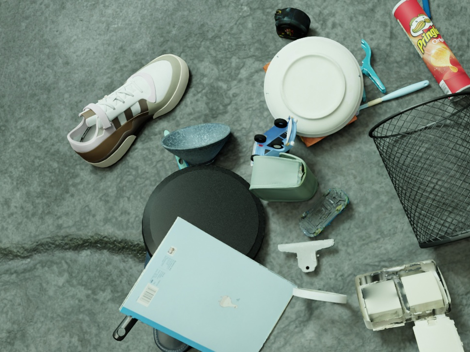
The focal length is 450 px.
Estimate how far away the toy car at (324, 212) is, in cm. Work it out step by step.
Opposite edges: (302, 231), (344, 191)
True size ≈ 10.6 cm
Size in the image = √((344 − 302)² + (231 − 191)²) = 58 px
Depth = focal length × true size ÷ size in the image = 450 × 10.6 ÷ 58 = 82.2 cm
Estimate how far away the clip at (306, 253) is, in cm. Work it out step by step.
Opposite edges: (277, 248), (334, 242)
True size ≈ 10.3 cm
Size in the image = √((334 − 277)² + (248 − 242)²) = 57 px
Depth = focal length × true size ÷ size in the image = 450 × 10.3 ÷ 57 = 81.3 cm
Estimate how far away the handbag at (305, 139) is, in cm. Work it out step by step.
Opposite edges: (263, 65), (353, 122)
True size ≈ 20.3 cm
Size in the image = √((353 − 263)² + (122 − 65)²) = 107 px
Depth = focal length × true size ÷ size in the image = 450 × 20.3 ÷ 107 = 85.4 cm
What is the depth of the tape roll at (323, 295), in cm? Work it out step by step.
Opposite edges: (292, 292), (347, 299)
True size ≈ 9.4 cm
Size in the image = √((347 − 292)² + (299 − 292)²) = 55 px
Depth = focal length × true size ÷ size in the image = 450 × 9.4 ÷ 55 = 76.9 cm
